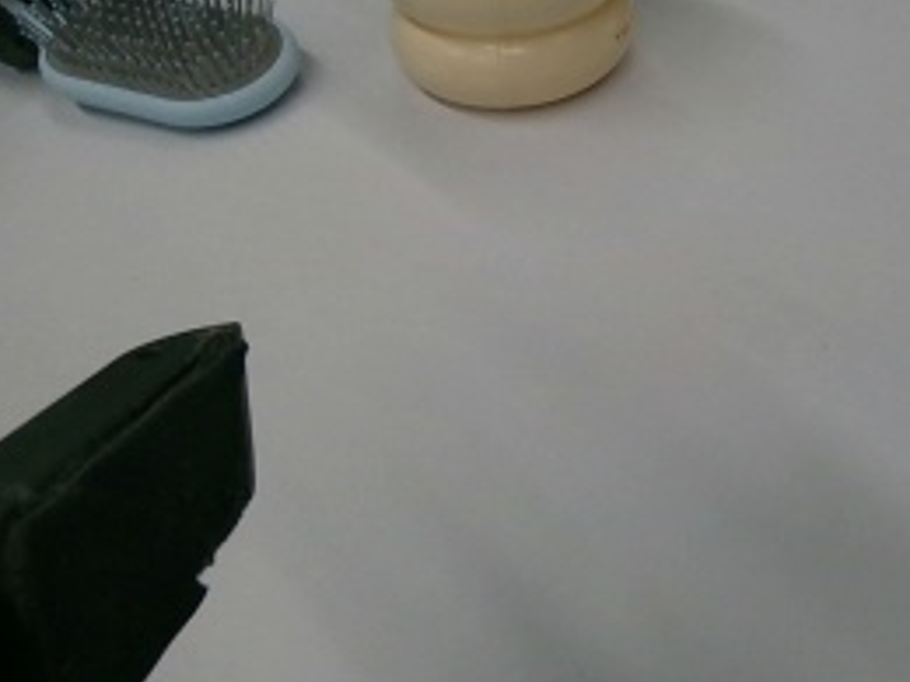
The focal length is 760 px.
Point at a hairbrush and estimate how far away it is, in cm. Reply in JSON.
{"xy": [162, 36], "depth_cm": 32.3}
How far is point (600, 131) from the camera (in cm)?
29.8
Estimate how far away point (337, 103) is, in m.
0.32
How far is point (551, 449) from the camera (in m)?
0.20
